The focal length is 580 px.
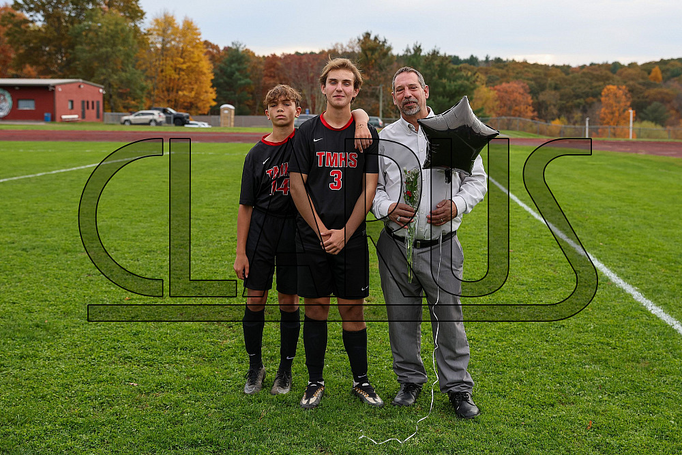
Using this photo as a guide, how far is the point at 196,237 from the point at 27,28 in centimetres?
5804

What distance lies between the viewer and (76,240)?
755 centimetres

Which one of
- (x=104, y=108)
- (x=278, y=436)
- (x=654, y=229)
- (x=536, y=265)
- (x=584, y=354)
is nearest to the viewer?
(x=278, y=436)

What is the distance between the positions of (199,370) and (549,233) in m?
6.10

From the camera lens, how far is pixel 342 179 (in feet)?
10.00

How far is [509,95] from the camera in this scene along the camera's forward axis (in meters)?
74.9

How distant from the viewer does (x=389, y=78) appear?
53.9 m

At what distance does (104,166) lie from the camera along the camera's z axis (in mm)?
3609

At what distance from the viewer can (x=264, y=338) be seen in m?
4.50

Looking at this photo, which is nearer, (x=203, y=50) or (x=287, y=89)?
(x=287, y=89)

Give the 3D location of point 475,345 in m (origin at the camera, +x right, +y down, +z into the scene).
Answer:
(1.01, 0.89, 4.34)

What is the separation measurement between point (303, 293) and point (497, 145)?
1.72 m

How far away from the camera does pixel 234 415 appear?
3.23 metres

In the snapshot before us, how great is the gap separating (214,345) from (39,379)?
3.85 ft

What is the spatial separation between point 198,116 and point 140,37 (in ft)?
39.4

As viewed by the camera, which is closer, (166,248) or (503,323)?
(503,323)

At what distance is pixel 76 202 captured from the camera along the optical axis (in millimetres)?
10266

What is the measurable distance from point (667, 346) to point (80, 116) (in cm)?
4902

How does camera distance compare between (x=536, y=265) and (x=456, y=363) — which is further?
(x=536, y=265)

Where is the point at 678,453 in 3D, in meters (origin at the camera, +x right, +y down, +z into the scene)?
(1.67, 1.12, 2.86)

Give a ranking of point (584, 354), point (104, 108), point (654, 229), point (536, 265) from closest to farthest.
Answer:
point (584, 354) < point (536, 265) < point (654, 229) < point (104, 108)

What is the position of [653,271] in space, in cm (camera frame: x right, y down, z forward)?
(346, 49, 642)

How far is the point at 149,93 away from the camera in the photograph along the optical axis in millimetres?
57312
